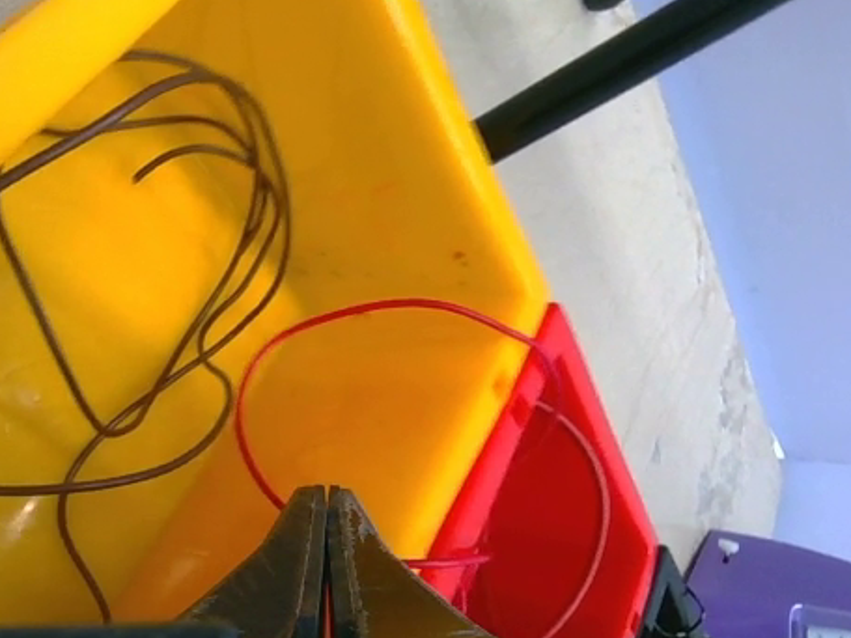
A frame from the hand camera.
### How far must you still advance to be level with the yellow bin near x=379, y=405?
1.5 in.

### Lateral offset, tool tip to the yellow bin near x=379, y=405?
0.5 in right.

